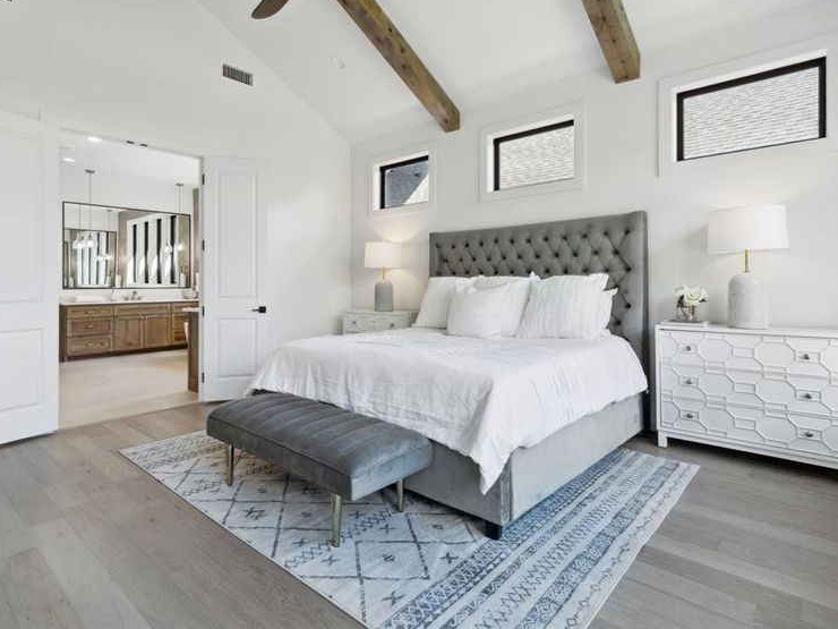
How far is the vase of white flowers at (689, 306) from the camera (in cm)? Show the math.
Edge pixels: (690, 286), (690, 322)
Actual size ≈ 25.9 cm
Size in the image = 322 - 286 = 36 px
Focal length ≈ 480 px
Depth = focal length * actual size / size in the image = 480 * 25.9 / 36 = 345.3 cm
